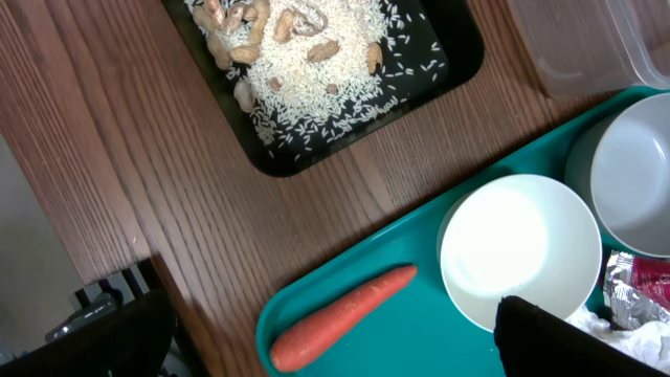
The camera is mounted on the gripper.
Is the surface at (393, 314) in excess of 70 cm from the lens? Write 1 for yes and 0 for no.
0
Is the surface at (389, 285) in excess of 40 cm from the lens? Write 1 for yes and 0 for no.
0
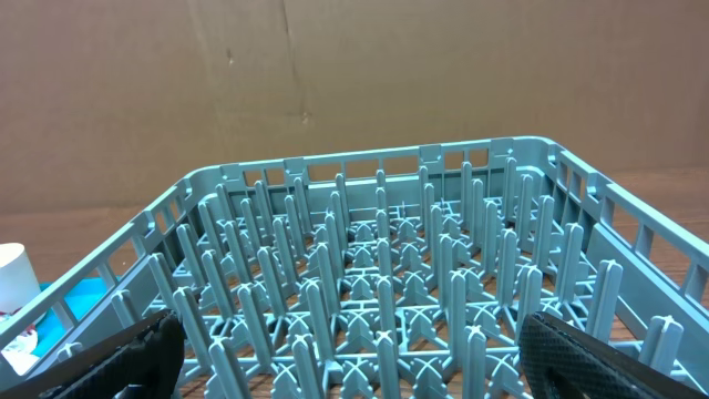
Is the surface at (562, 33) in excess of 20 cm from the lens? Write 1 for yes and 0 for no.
1
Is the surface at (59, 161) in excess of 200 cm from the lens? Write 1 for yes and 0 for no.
0
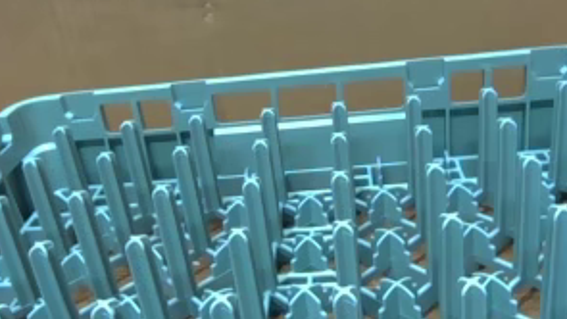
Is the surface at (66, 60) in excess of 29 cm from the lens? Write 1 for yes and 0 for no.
1
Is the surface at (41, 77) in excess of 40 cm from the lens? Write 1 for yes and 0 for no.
1
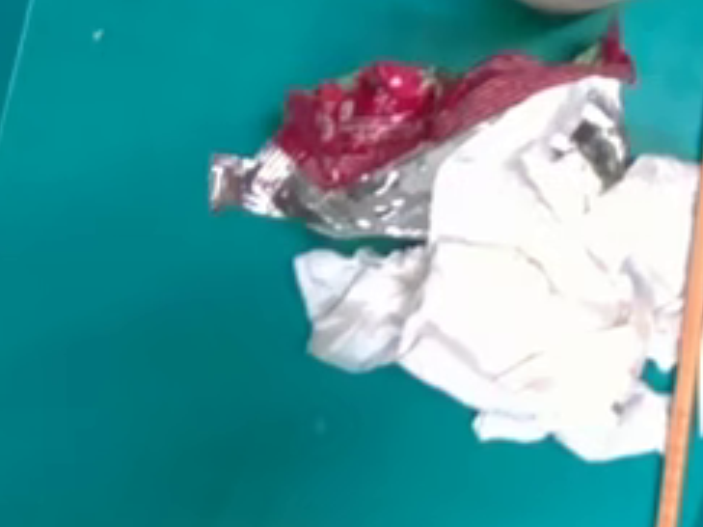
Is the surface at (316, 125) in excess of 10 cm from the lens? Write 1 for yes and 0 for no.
1
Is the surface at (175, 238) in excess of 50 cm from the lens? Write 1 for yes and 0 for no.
0
